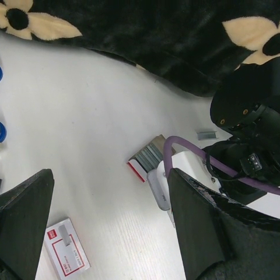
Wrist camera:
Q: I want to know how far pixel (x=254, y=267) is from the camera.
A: Around 6.4 centimetres.
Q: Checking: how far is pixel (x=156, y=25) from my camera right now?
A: It's about 35.5 centimetres away.
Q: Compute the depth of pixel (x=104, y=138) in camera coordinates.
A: I'd estimate 38.2 centimetres.
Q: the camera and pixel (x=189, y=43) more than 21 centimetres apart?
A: yes
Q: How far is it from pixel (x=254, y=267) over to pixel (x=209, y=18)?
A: I'd say 34.7 centimetres.
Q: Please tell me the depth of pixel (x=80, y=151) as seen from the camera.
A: Looks like 36.3 centimetres.
